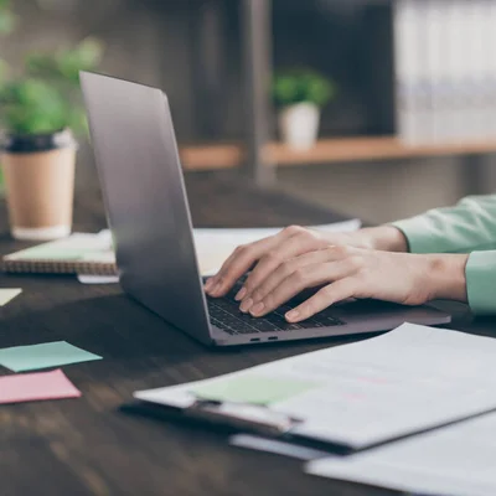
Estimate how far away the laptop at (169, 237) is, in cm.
126.8
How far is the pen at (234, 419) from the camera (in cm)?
104.0
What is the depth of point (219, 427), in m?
1.035
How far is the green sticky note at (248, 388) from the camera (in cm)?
108.1
